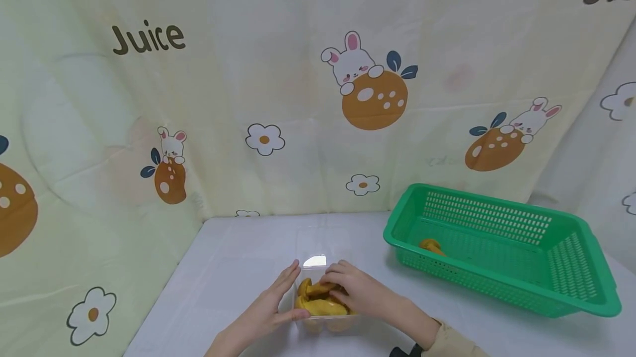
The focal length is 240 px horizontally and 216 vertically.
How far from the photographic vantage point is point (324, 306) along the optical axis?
0.41 metres

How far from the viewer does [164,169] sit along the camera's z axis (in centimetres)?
57.5

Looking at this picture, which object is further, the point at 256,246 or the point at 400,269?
the point at 256,246

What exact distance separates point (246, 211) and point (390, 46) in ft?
1.98

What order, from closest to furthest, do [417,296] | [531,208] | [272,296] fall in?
1. [272,296]
2. [417,296]
3. [531,208]

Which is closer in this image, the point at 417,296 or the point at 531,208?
the point at 417,296

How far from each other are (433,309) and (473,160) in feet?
1.30

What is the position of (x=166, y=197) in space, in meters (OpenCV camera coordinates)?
(-0.335, 0.050, 0.579)

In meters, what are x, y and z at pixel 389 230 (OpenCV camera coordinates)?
(0.176, 0.125, 0.529)

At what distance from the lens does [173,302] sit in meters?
0.53

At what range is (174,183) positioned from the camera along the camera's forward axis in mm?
607

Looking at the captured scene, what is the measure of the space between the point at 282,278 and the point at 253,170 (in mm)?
308

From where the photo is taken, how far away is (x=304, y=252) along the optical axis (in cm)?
62.4

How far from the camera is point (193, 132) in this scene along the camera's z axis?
23.52 inches

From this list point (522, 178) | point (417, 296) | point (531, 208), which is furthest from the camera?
point (522, 178)

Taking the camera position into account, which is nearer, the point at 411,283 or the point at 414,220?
the point at 411,283

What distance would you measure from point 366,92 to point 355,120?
6.7cm

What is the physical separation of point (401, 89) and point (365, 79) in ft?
0.26

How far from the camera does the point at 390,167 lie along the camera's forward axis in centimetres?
62.1

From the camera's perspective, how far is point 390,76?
0.47 metres

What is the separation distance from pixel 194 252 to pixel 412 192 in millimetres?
597

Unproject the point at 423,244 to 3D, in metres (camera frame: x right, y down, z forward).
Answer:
(0.267, 0.169, 0.563)

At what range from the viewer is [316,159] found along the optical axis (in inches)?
23.66
